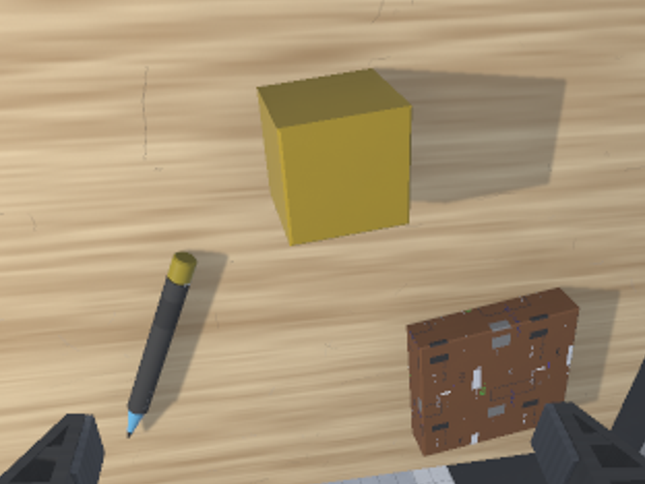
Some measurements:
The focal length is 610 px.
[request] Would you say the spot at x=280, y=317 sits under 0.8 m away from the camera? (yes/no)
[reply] yes
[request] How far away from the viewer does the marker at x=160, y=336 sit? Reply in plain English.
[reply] Estimated at 0.28 m.
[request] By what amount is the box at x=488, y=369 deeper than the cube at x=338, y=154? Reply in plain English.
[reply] Depth difference is 0.12 m.
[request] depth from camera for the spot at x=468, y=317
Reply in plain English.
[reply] Looks like 0.33 m.
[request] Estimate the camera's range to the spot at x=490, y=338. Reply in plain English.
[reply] It's about 0.32 m away.
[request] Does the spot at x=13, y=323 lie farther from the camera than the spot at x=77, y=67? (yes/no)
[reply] yes
